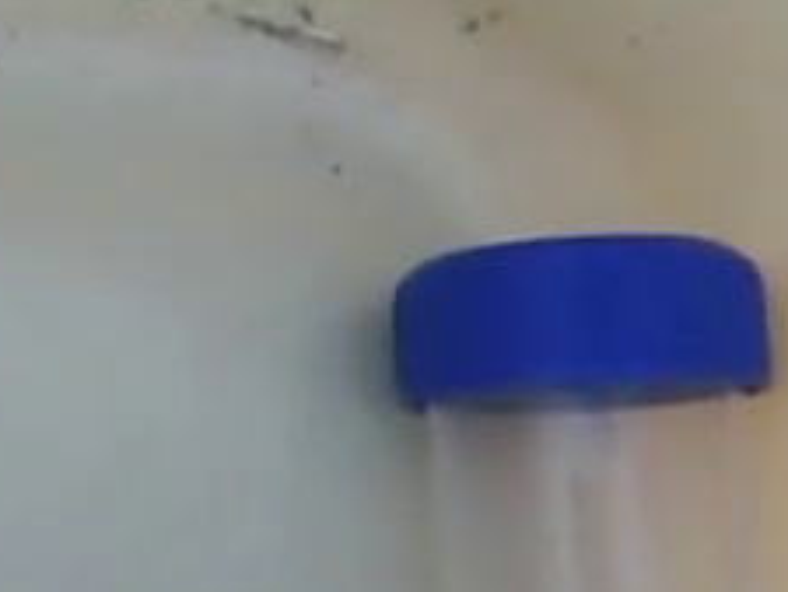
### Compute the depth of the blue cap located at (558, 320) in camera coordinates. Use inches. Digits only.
5.9

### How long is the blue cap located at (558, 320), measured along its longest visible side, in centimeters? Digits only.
3.3

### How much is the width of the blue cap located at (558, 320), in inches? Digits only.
0.6

